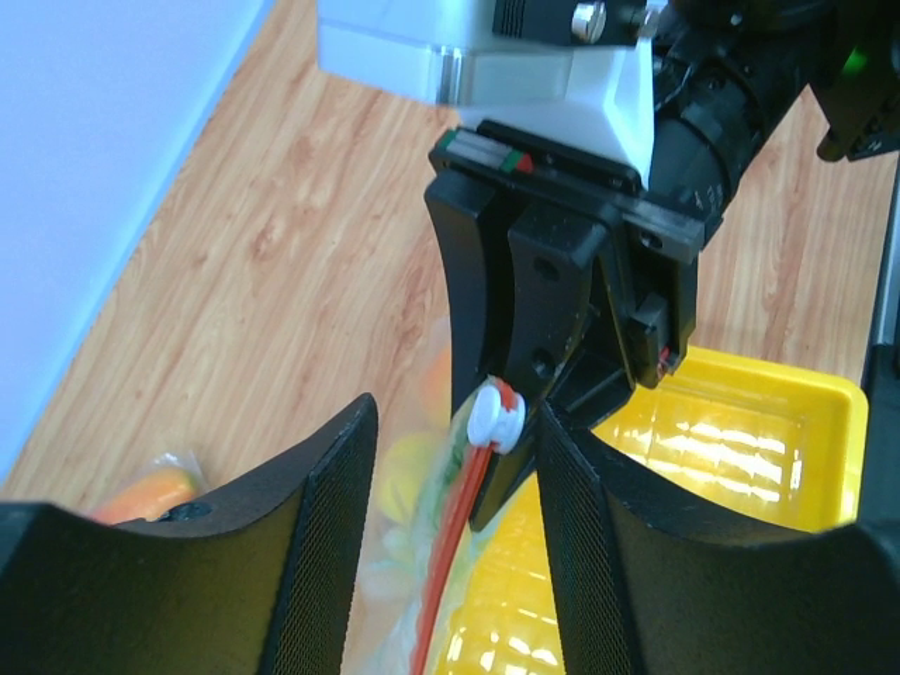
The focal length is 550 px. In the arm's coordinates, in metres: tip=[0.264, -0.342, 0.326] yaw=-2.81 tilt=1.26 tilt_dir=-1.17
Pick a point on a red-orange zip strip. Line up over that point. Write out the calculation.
Red-orange zip strip: pixel (447, 556)
Where the gripper would land: (469, 432)
Error right in the picture ≈ -0.004 m
Error up in the picture ≈ -0.035 m
Picture right, in the arm's axes = (cos(yaw), sin(yaw)) = (cos(-2.81), sin(-2.81)) = (-0.946, -0.326)
Picture up, in the arm's axes = (-sin(yaw), cos(yaw)) = (0.326, -0.946)
Move = error right × picture right + error up × picture up = -0.004 × (-0.946, -0.326) + (-0.035) × (0.326, -0.946) = (-0.008, 0.034) m
Goal = tip + move = (0.264, -0.342) + (-0.008, 0.034) = (0.256, -0.308) m
Length of the move = √((-0.008)² + 0.034²) = 0.035 m
Already lined up (within 0.02 m)? 0.035 ≥ 0.02, so no
